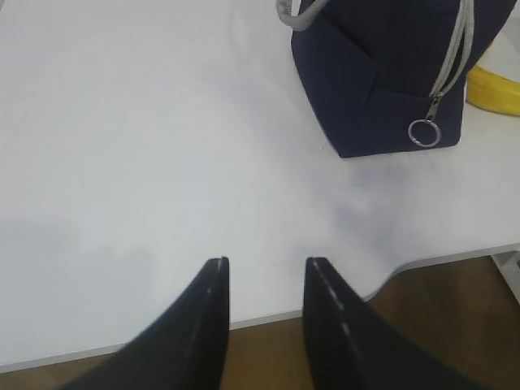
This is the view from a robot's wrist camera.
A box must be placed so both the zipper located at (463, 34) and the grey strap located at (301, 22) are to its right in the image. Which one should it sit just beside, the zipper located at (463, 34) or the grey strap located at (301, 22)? The grey strap.
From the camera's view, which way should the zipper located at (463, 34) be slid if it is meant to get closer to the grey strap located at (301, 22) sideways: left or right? Left.
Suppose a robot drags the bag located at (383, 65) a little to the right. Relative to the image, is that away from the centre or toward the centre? Away from the centre.
